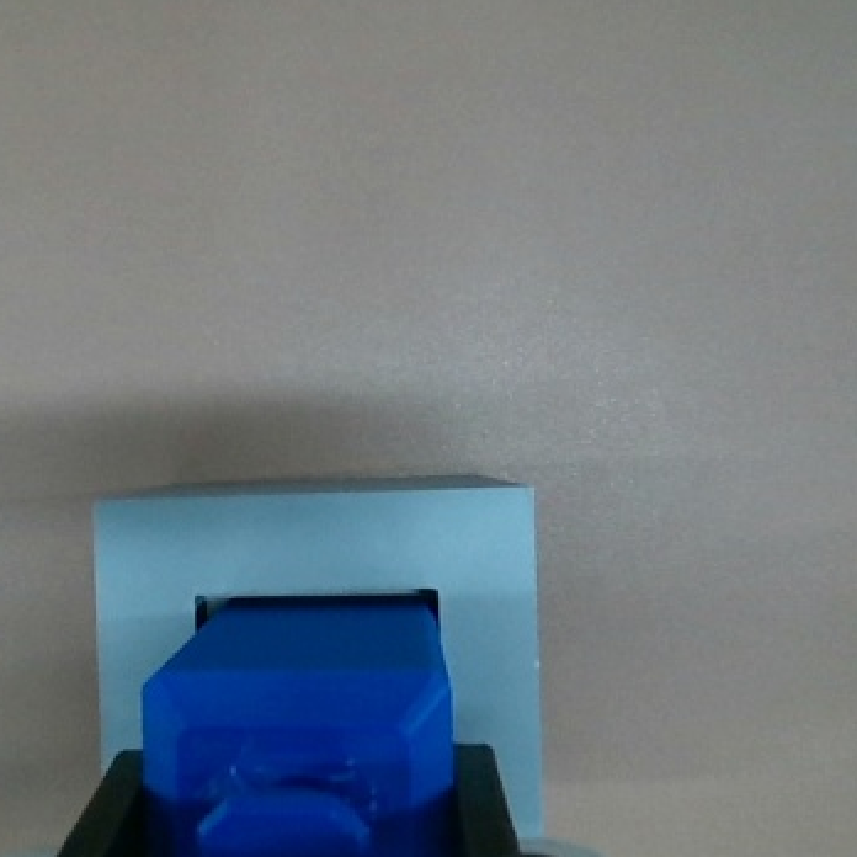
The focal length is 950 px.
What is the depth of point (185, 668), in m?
0.138
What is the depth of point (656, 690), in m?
0.272
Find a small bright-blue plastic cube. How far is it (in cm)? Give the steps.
Position in the image: (296, 727)
Edge pixels: (146, 786), (449, 786)
Size in the image = 449 − 146 = 303 px
Actual size ≈ 4.2 cm
Distance from the camera = focal length × actual size ÷ size in the image = 950 × 4.2 ÷ 303 = 13.2 cm
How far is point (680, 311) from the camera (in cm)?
27.5
